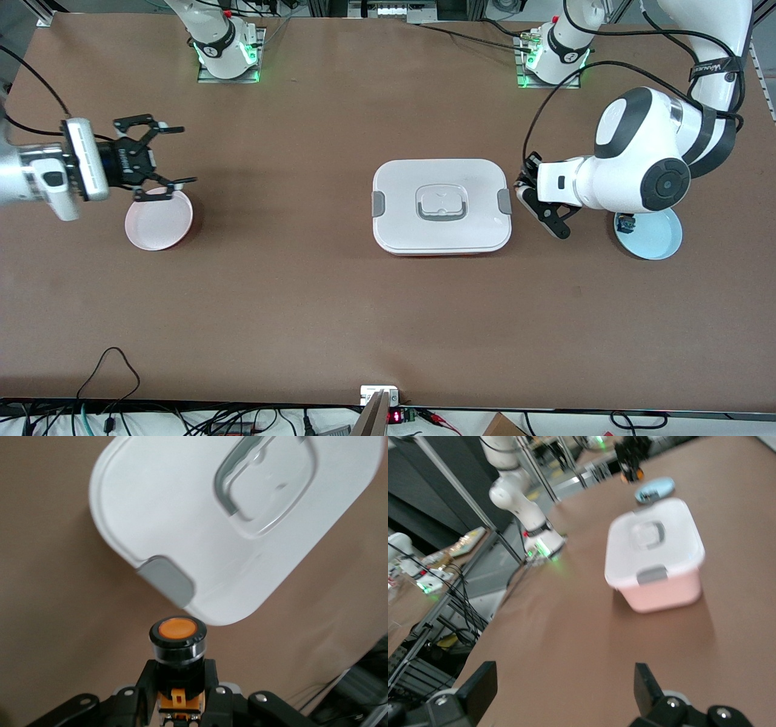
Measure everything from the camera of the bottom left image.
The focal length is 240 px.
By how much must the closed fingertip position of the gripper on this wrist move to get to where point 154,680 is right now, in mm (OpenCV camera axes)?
(-15, -3, -20)

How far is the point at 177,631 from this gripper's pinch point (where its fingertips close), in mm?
41

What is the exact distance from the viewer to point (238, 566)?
278mm

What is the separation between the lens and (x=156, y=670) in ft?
0.490

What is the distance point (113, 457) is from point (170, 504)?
62 mm

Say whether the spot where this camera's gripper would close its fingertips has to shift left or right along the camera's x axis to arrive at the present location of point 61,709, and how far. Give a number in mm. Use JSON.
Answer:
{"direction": "left", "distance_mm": 49}

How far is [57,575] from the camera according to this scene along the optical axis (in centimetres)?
34.3

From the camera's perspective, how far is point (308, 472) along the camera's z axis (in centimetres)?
27.0

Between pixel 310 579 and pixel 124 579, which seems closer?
pixel 124 579

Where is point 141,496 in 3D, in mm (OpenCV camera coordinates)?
(-49, -79, 212)

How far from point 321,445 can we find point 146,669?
29.5 cm

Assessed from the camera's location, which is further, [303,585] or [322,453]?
[303,585]

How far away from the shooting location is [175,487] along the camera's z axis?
223 millimetres

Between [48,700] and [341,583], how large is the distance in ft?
2.247

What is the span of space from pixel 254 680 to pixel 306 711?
11.21 inches

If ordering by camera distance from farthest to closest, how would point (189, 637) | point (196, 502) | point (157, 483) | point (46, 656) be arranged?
point (46, 656)
point (196, 502)
point (157, 483)
point (189, 637)

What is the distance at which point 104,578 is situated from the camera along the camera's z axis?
370mm

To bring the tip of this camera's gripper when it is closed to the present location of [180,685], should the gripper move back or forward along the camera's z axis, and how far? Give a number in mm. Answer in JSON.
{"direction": "back", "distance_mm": 25}

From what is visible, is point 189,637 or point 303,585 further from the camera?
point 303,585

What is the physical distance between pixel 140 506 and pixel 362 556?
610mm

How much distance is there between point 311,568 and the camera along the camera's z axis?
1.759 ft

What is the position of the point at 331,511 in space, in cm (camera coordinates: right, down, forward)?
(17.2, -9.2, 29.5)

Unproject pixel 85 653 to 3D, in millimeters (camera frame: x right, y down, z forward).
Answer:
(-187, 117, 395)

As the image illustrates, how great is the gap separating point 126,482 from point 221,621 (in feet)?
0.611

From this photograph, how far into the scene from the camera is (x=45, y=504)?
1.022 ft

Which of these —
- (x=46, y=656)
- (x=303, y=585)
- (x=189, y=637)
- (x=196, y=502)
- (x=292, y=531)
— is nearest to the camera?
(x=189, y=637)

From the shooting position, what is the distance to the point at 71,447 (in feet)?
0.996
